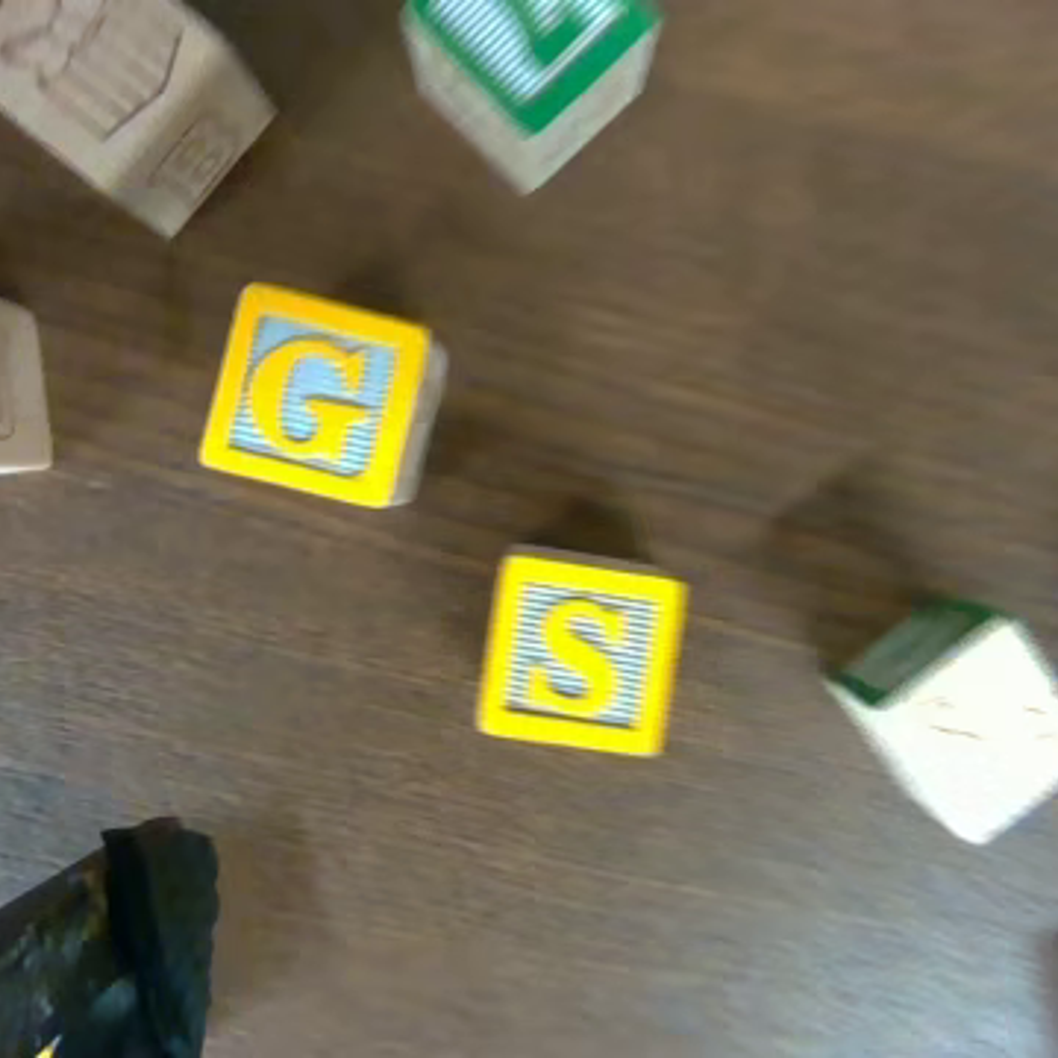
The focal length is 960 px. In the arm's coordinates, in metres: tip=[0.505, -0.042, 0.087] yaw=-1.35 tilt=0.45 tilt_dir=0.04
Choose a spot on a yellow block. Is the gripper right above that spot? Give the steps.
Yellow block: at (586, 612)
Where the gripper would land: (589, 726)
Offset right in the image: about -0.001 m
Offset up in the image: about 0.020 m
Image right, in the arm's axes = (cos(yaw), sin(yaw)) = (cos(-1.35), sin(-1.35)) = (0.219, -0.976)
Image up, in the arm's axes = (-sin(yaw), cos(yaw)) = (0.976, 0.219)
Move = offset right * image right + offset up * image up = -0.001 * (0.219, -0.976) + 0.020 * (0.976, 0.219) = (0.019, 0.005) m
Goal = tip + move = (0.505, -0.042) + (0.019, 0.005) = (0.524, -0.037) m
Distance to move = sqrt(0.019^2 + 0.005^2) = 0.01965 m
Lined up (within 0.02 m)? 0.01965 < 0.02, so yes
